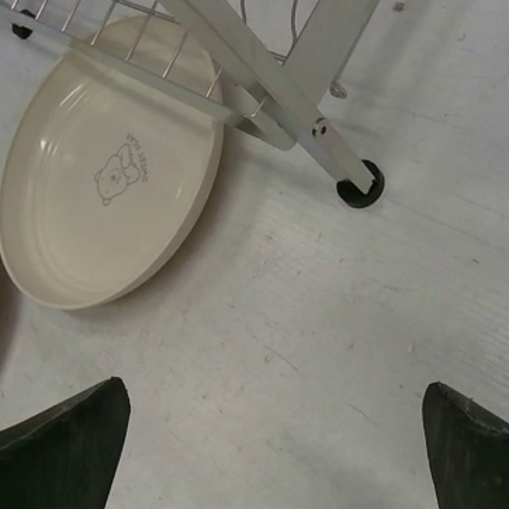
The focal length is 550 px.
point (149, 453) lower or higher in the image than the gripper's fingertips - Lower.
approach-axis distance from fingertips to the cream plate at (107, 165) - 24.5 cm.
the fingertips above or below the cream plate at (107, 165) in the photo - Below.
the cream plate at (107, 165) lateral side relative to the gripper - Left.
